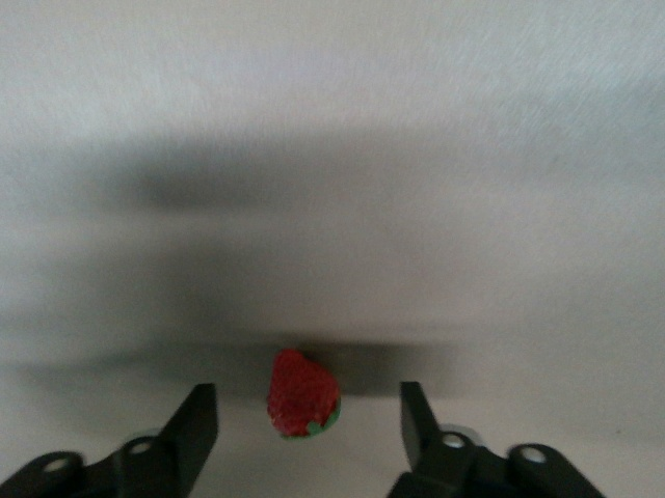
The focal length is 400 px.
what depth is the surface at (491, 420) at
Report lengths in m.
I'd say 0.178 metres.
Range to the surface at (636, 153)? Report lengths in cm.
Close to 13.8 centimetres.
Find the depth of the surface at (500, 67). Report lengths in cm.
Around 13.8 centimetres.
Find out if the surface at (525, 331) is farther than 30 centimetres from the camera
nope
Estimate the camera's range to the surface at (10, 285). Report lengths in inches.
Estimated at 7.9 inches.
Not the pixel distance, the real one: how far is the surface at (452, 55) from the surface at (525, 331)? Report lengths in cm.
It's about 11.1 centimetres.
